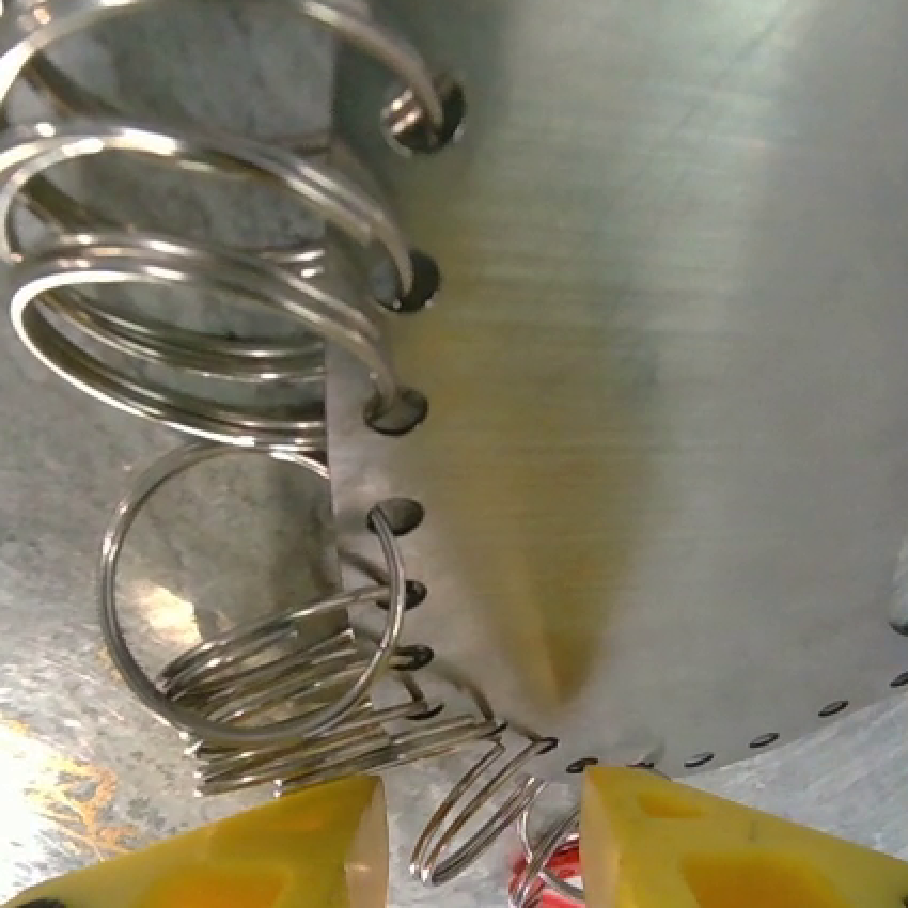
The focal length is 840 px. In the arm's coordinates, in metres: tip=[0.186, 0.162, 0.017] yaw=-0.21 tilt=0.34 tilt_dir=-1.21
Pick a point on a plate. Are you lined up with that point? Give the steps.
Plate: pixel (689, 302)
Where the gripper would land: (477, 770)
Gap right in the picture ~ 0.015 m
Gap up in the picture ~ 0.060 m
Picture right, in the arm's axes = (cos(yaw), sin(yaw)) = (cos(-0.21), sin(-0.21)) = (0.978, -0.208)
Picture up, in the arm's axes = (-sin(yaw), cos(yaw)) = (0.208, 0.978)
Move = gap right * picture right + gap up * picture up = 0.015 * (0.978, -0.208) + 0.060 * (0.208, 0.978) = (0.027, 0.056) m
New position = tip + move = (0.186, 0.162) + (0.027, 0.056) = (0.213, 0.218) m
Distance to move = sqrt(0.027**2 + 0.056**2) = 0.062 m
Lined up (within 0.02 m)? 0.062 >= 0.02, so no
